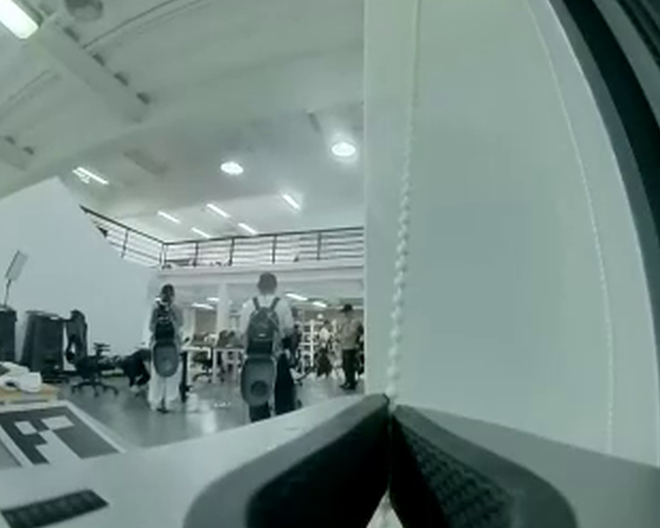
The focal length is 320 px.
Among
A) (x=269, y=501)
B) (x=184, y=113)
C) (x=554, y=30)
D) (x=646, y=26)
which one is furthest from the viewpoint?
(x=184, y=113)

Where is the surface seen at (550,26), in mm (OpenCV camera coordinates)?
(244, -277, 261)

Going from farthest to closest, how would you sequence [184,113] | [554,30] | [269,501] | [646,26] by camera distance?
[184,113] > [554,30] > [646,26] > [269,501]

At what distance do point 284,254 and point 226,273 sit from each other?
880 mm

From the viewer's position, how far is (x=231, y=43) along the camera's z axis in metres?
1.59

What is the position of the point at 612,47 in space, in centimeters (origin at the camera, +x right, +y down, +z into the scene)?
(27.8, -22.3, 20.9)

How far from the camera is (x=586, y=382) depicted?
19.4 cm

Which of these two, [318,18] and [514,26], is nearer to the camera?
[514,26]

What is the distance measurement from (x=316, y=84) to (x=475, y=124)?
5.589ft

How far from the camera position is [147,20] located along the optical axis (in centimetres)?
140.2

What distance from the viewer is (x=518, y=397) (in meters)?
0.21

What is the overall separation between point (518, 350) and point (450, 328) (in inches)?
2.25

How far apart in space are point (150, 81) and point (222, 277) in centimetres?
307.9

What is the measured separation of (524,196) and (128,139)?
8.905 feet

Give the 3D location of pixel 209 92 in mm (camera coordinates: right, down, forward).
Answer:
(-800, -1079, 1899)

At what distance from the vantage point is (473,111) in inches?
10.87

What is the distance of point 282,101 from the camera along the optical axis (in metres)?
1.78

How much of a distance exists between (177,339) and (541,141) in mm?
4126

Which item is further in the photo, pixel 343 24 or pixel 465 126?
pixel 343 24

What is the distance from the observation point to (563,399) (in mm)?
199

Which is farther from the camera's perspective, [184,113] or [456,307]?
[184,113]

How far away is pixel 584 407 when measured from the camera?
0.627 ft

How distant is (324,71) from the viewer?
1.68 meters
